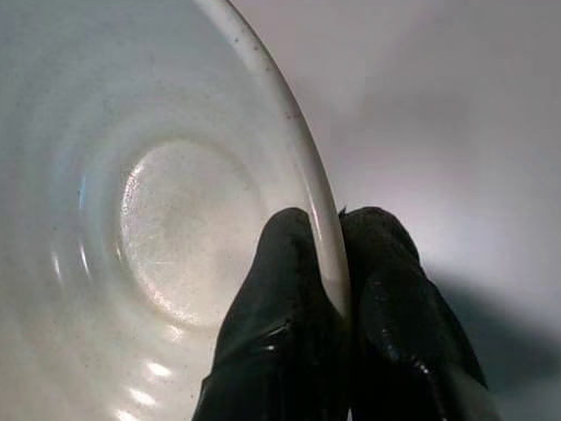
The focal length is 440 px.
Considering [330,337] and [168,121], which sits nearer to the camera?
[330,337]

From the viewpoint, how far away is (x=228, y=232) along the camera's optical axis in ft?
0.438

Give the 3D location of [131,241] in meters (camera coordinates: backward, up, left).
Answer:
(-0.155, -0.010, 0.051)

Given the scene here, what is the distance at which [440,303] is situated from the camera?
0.212 feet

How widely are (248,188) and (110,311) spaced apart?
0.073 meters

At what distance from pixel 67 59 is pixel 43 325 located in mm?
92

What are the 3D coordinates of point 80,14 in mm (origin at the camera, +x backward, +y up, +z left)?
(-117, 52, 53)

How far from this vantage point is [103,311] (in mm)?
159

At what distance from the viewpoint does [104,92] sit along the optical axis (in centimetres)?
13.6

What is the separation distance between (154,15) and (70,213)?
8.2cm

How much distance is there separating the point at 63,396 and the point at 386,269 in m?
0.135

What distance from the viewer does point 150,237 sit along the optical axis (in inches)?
5.93

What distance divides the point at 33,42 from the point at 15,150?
0.130ft

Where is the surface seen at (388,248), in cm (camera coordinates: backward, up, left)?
(-7.2, -0.6, -1.8)

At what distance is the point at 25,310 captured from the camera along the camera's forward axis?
6.29 inches

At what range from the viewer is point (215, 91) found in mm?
115

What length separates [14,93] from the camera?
0.139 metres

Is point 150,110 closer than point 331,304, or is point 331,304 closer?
point 331,304

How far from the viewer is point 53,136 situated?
0.147 m

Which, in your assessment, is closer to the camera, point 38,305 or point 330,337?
point 330,337

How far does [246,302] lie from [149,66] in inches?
3.27
